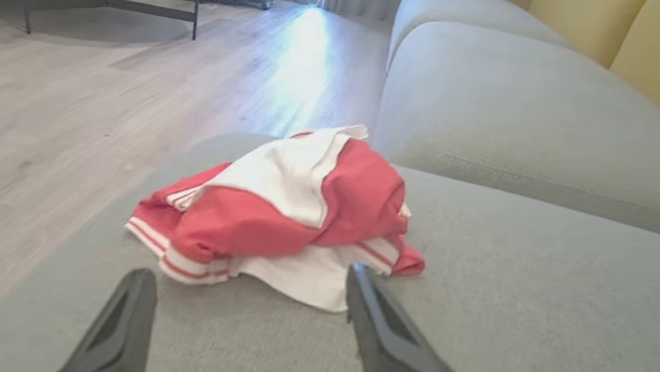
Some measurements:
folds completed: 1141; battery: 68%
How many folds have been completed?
1141 folds have been completed.
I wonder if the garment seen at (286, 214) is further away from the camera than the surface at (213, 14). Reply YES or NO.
NO
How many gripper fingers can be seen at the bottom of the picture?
Two gripper fingers can be seen.
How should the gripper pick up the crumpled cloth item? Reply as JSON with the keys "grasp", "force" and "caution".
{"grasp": "pinch a raised fold near the middle of the pile", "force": "gentle but firm enough that the fabric doesn't slip", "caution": "lift slowly and avoid catching the upholstery underneath"}
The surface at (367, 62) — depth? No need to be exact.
2554 mm
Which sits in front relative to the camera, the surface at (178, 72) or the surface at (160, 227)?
The surface at (160, 227)
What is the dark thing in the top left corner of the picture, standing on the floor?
Part of a piece of furniture with thin dark legs
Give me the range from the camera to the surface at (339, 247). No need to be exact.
309 mm
